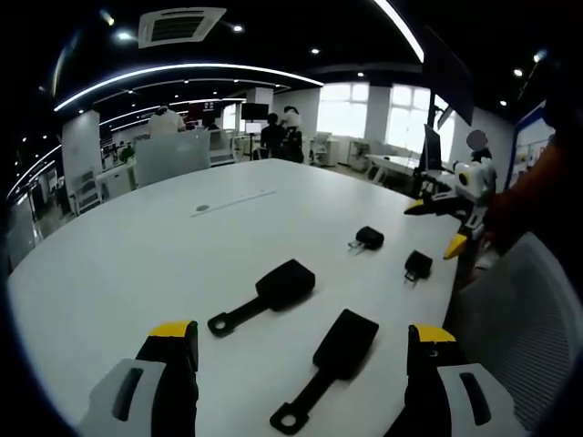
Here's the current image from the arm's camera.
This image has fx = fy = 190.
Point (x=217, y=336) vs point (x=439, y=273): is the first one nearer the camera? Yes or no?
yes
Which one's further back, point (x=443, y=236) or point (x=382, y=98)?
point (x=382, y=98)
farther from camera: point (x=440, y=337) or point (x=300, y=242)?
point (x=300, y=242)
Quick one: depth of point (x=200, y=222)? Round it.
around 17 inches
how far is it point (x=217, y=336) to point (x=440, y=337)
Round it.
around 9 inches
